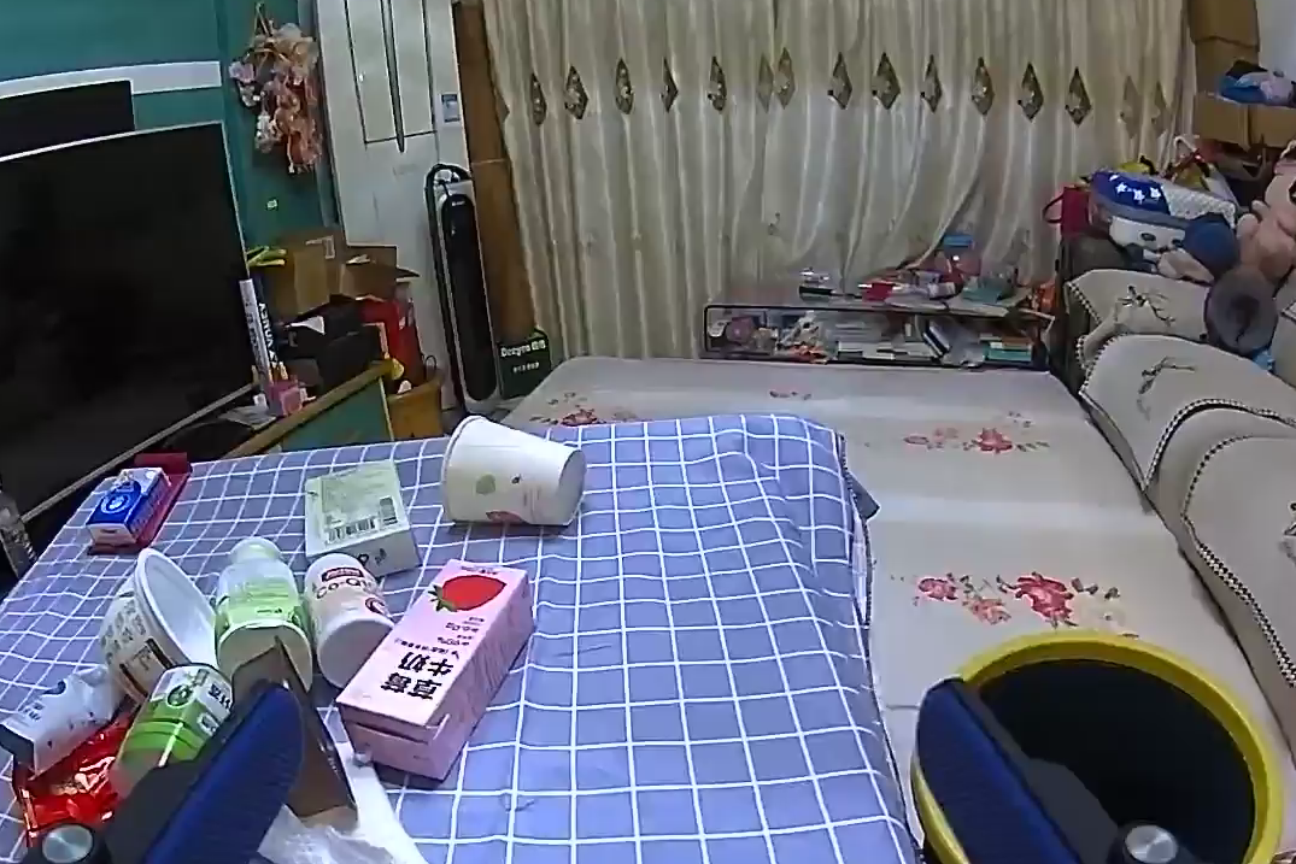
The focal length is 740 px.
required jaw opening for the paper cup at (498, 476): 63 mm.
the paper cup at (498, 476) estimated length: 95 mm.
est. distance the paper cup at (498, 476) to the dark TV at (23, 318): 1577 mm.
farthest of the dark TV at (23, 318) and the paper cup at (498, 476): The dark TV.
